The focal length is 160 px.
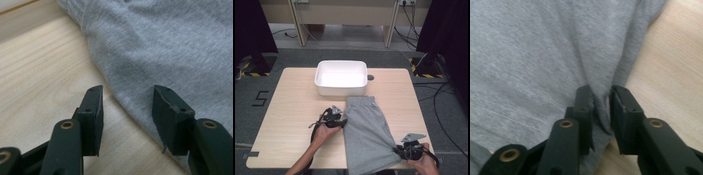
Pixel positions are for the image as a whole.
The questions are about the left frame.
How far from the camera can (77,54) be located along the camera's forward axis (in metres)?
0.135

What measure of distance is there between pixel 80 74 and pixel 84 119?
6.3cm

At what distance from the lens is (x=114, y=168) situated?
9.7 cm

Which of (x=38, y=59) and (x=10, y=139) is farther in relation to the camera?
(x=38, y=59)

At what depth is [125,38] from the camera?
4.26 inches

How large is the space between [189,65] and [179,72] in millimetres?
10

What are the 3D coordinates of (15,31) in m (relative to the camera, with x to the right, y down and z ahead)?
(-0.093, -0.051, 0.144)

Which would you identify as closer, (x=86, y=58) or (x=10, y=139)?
(x=10, y=139)

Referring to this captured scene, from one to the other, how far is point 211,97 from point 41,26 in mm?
154

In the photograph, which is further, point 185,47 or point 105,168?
point 185,47

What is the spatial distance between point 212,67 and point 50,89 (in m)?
0.119

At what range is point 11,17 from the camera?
153 millimetres

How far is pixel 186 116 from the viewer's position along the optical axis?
0.068 meters

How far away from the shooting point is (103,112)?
111mm

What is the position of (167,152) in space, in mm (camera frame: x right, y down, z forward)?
(32, 42, 100)

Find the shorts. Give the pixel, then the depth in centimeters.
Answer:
(188, 47), 12.0 centimeters

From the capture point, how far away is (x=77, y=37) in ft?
0.474

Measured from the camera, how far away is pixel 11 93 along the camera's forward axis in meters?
0.117
